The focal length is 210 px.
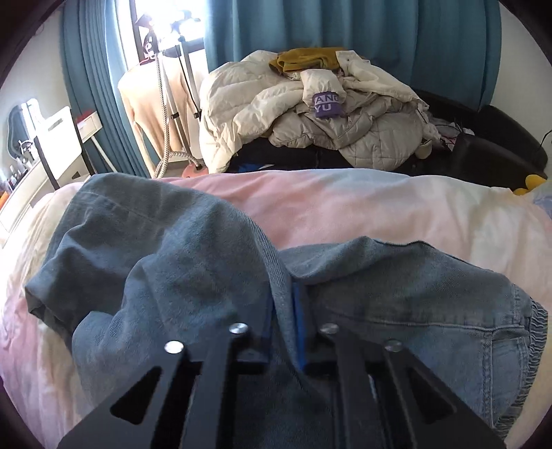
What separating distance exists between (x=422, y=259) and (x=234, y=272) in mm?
142

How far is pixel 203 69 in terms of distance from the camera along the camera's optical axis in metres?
0.846

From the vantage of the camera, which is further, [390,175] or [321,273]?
[390,175]

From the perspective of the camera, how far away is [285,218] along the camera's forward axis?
0.214m

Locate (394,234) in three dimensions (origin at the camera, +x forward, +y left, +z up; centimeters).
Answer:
(19.0, -11.4, -0.2)

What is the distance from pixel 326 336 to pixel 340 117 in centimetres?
65.8

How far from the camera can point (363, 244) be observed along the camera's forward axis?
0.474ft

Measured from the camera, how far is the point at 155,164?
3.369 ft

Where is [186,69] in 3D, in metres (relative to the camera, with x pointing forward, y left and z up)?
(0.646, 0.409, 0.708)

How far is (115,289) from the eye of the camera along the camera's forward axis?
0.160 meters

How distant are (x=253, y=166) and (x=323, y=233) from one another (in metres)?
0.634

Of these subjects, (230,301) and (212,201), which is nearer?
(230,301)

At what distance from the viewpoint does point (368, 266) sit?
5.67 inches

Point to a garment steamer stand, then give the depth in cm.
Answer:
[175,115], 89.8 cm

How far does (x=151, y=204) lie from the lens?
193 mm

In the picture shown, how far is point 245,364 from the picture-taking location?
66 mm

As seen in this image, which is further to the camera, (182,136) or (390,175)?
(182,136)

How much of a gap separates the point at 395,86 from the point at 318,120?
0.973 ft
